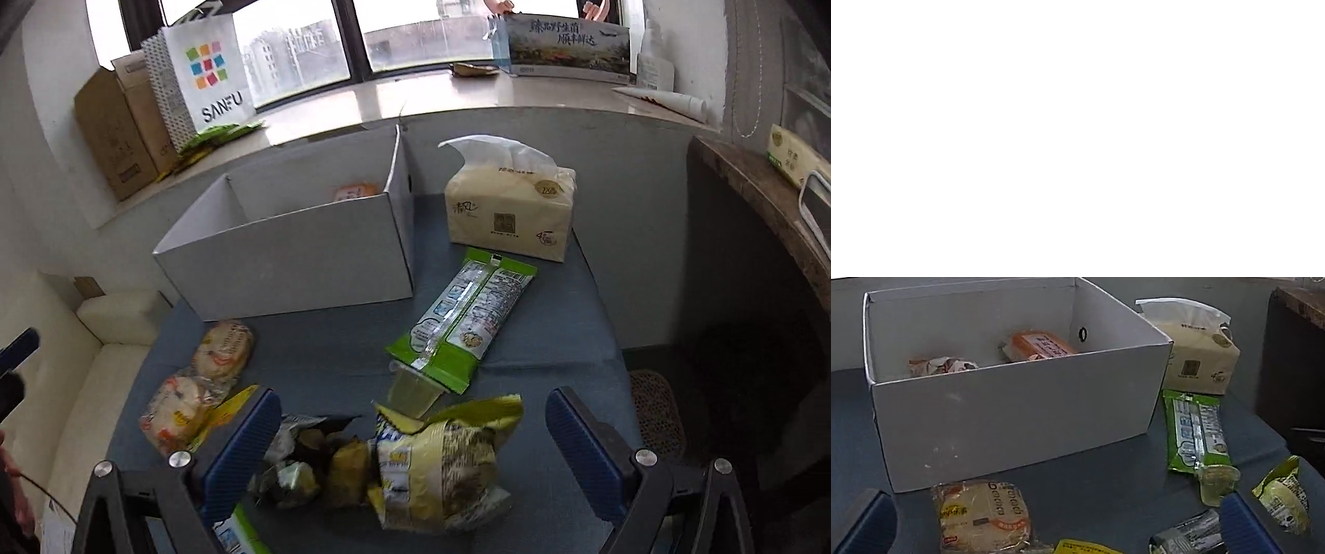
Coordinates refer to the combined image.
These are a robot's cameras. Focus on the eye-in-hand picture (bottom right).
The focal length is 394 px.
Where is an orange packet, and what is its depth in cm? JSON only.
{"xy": [1039, 345], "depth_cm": 48.0}
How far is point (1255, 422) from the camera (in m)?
0.490
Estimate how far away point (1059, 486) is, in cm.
36.5
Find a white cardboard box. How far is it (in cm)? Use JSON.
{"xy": [1017, 409], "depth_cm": 33.6}
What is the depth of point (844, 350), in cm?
47.1
